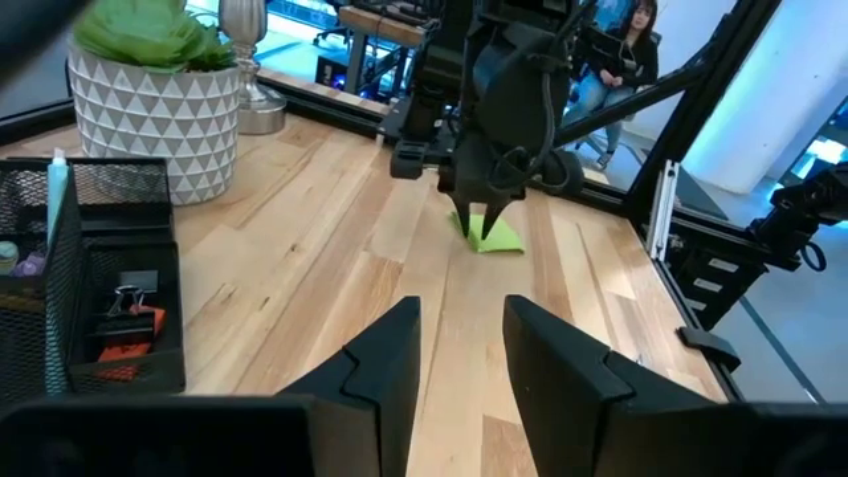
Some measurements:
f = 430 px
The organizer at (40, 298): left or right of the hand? My answer: left.
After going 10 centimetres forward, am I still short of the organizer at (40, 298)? No.
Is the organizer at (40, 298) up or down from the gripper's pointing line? It's down.
